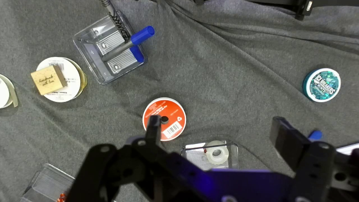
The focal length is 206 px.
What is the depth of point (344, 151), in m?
0.52
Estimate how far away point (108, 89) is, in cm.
48.8
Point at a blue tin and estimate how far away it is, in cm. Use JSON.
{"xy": [322, 85], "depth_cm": 48.1}
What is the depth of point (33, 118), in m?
0.49
